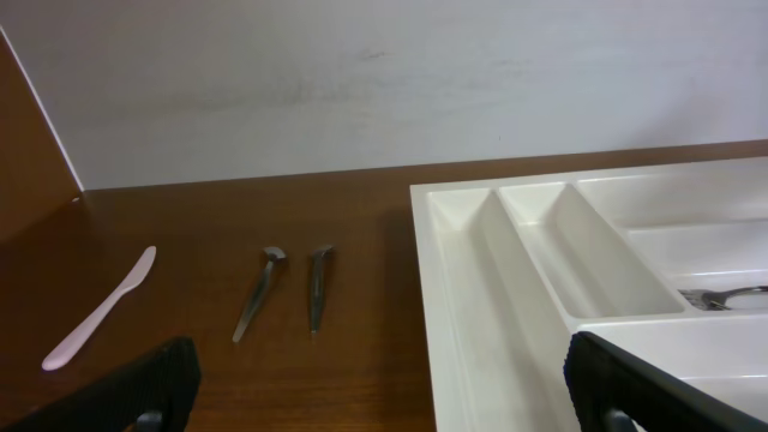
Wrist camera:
If the gripper visits the silver metal fork seen at column 705, row 299 and then comes home, is the outward part of the trip rightward as seen from the wrist camera? Answer in JSON.
Answer:
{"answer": "yes"}
If the camera image is displayed rotated a half-turn, which side, right or left, would the silver metal fork seen at column 705, row 299 be on relative to the long shiny metal handle seen at column 257, row 298? Answer in JSON.
Answer:
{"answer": "left"}
